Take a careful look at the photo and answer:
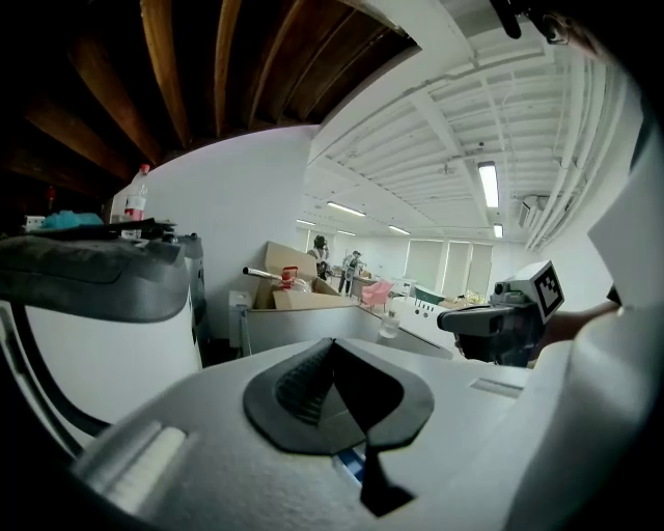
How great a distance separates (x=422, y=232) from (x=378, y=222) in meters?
1.80

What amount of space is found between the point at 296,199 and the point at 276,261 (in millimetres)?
702

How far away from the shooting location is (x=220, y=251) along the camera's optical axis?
4.024ft

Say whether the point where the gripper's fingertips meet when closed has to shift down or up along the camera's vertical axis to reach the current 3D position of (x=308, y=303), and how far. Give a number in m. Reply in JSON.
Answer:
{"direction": "down", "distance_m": 0.180}

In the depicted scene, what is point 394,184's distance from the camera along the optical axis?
2801 millimetres

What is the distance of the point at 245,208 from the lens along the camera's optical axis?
1.29 m

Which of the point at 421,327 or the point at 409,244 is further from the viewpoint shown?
the point at 409,244

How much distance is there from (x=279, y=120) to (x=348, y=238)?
6.31 meters

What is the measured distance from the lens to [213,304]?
1247 mm

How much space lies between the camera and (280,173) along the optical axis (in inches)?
55.83

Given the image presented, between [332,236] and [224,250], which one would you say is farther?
[332,236]

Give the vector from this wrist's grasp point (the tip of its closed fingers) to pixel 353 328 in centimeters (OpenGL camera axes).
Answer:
(7.8, -20.1, -46.8)

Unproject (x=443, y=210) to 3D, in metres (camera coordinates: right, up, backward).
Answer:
(2.841, 1.337, -3.357)

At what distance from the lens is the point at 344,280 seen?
5962 mm

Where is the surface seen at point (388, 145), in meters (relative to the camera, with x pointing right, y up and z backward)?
(0.771, 1.576, -1.747)

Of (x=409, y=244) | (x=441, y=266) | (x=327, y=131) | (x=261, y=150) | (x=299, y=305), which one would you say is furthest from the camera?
(x=409, y=244)

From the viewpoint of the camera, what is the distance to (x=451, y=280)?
16.103ft

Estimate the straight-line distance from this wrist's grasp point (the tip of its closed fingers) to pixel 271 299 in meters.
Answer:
0.86

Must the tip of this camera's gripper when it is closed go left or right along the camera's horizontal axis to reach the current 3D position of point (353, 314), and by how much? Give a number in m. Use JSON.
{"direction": "right", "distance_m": 0.097}

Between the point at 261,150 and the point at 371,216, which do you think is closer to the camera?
the point at 261,150

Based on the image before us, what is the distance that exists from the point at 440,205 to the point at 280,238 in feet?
12.17

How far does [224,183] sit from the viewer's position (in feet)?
3.69

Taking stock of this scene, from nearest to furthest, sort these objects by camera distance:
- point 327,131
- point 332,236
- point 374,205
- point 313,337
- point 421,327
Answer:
1. point 313,337
2. point 327,131
3. point 421,327
4. point 374,205
5. point 332,236

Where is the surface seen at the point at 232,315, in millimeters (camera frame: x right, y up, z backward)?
(-660, -358, -923)

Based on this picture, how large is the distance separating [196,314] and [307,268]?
3.578 ft

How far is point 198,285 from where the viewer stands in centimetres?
82.5

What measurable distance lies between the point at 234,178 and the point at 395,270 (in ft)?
19.80
